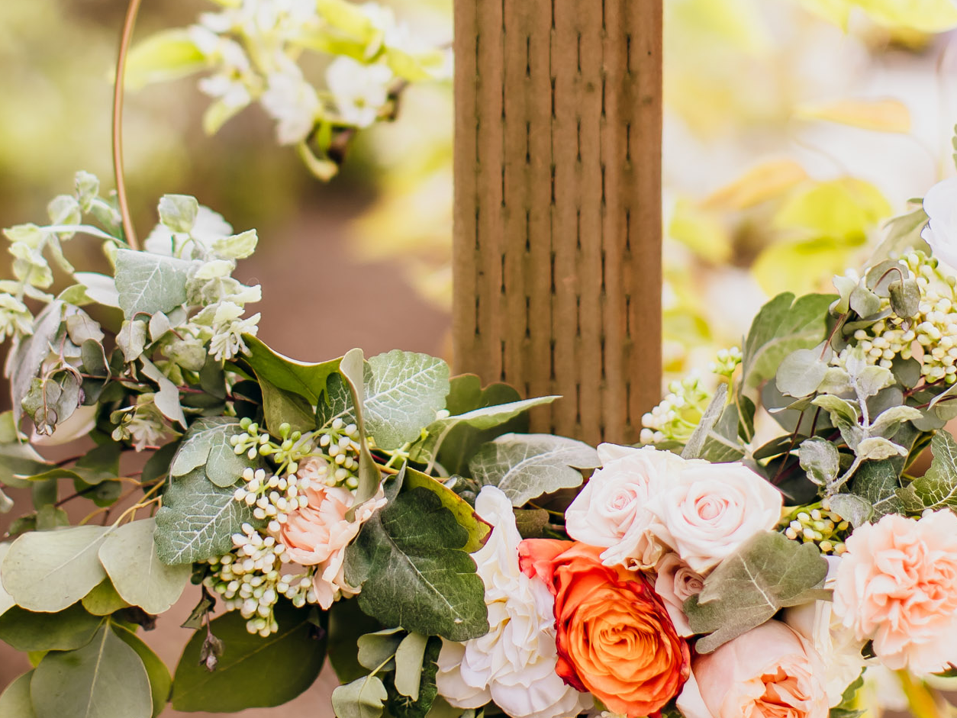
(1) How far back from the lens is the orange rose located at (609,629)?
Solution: 541 millimetres
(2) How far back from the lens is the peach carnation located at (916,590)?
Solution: 505 millimetres
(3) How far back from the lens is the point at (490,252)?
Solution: 637 millimetres
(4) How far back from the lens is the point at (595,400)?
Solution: 631 millimetres
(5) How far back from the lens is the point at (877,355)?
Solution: 558 millimetres
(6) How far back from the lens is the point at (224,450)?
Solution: 565 millimetres
